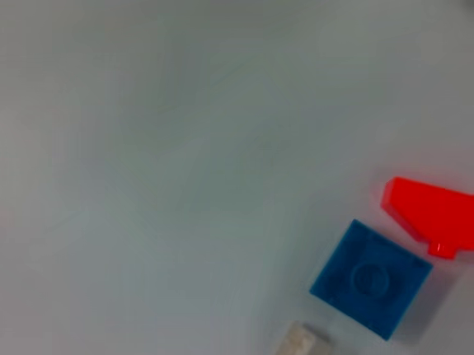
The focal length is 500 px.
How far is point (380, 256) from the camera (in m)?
0.185
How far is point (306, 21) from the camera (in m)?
0.207
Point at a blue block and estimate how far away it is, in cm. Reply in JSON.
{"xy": [372, 277], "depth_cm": 18.4}
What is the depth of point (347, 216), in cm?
19.5
